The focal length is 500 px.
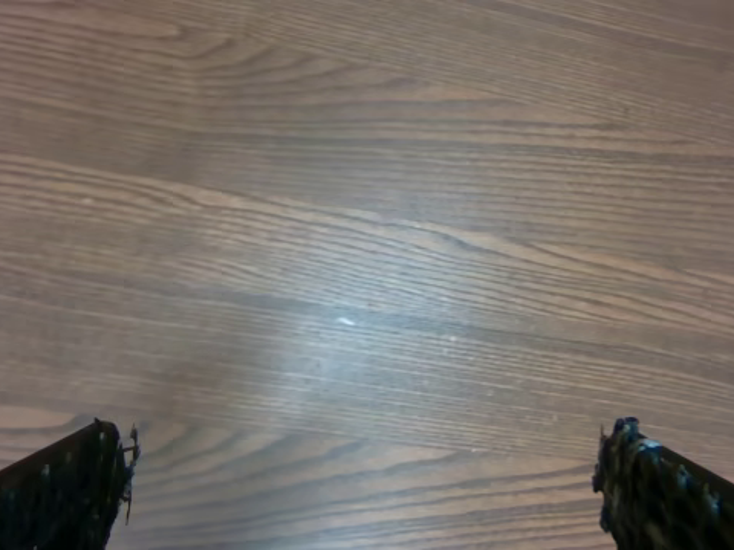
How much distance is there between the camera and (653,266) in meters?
0.41

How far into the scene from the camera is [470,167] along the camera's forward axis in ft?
1.30

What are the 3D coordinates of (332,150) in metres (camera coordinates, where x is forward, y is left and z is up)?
(0.377, 0.026, 0.094)

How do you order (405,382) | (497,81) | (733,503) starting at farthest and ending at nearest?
(497,81) → (405,382) → (733,503)

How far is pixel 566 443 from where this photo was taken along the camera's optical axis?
0.37 metres

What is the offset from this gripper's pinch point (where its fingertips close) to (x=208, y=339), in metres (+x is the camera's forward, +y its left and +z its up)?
(0.241, 0.107, -0.010)

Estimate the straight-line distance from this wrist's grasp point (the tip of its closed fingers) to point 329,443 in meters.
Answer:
0.26

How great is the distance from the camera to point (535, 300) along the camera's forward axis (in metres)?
0.39

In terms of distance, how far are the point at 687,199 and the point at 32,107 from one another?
521mm

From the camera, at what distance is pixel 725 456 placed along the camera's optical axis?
39.1 centimetres

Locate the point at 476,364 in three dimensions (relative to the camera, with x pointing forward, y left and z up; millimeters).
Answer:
(367, -81, -66)

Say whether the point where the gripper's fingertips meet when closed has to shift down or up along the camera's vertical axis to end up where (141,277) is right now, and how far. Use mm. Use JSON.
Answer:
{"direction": "up", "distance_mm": 32}

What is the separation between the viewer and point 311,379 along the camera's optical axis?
0.34 meters

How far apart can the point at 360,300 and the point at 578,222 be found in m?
0.19

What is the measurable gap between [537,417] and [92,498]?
339mm

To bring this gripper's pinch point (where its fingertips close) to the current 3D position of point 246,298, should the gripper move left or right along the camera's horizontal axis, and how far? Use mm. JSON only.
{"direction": "left", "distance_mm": 83}

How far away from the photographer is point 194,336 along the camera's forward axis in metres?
0.34

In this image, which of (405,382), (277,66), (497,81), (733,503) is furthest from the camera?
(497,81)

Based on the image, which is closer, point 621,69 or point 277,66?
point 277,66

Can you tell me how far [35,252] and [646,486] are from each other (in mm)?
364

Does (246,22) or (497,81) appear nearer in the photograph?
(246,22)

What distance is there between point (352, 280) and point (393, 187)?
0.08 m

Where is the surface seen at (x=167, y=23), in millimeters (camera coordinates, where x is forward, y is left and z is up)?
(372, 150, 189)

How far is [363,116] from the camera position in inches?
15.22

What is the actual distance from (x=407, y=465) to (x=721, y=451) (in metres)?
0.26

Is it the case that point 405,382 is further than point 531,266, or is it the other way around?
point 531,266

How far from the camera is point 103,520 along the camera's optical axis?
0.09 meters
